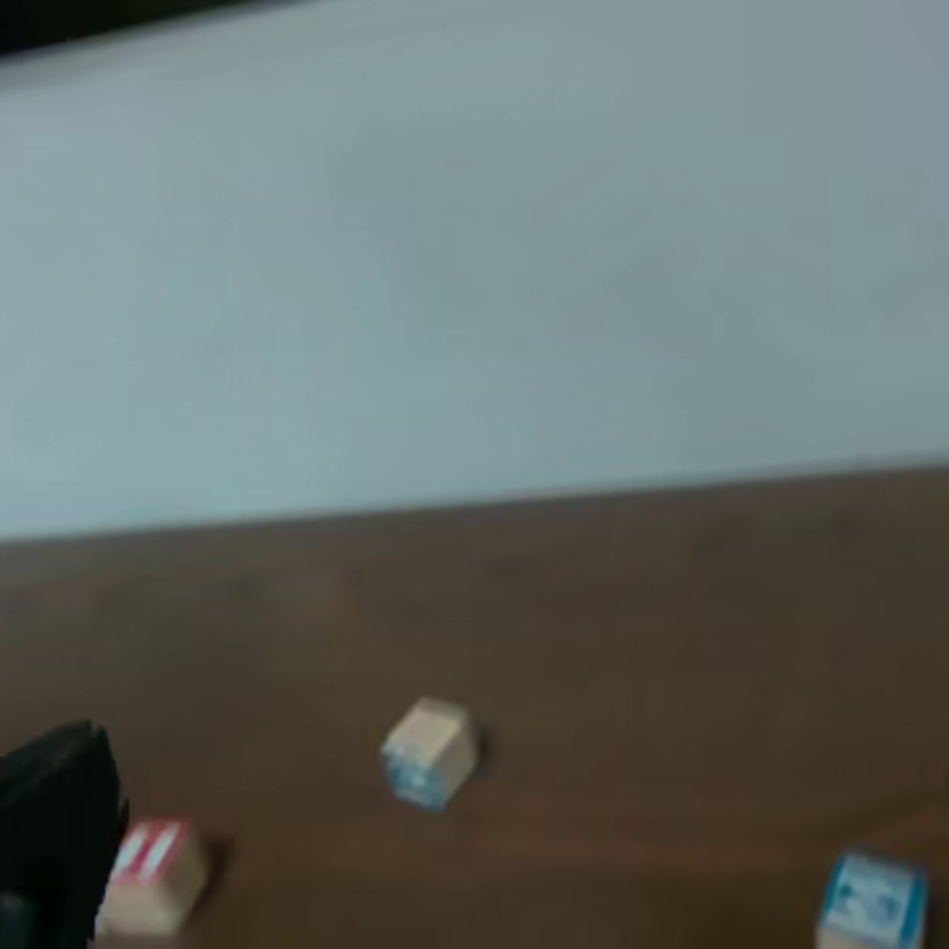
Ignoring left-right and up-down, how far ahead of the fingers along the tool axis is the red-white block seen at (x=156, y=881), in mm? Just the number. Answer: 176
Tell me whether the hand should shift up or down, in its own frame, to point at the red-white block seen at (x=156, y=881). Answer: down
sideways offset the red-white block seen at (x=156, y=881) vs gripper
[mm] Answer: left: 152
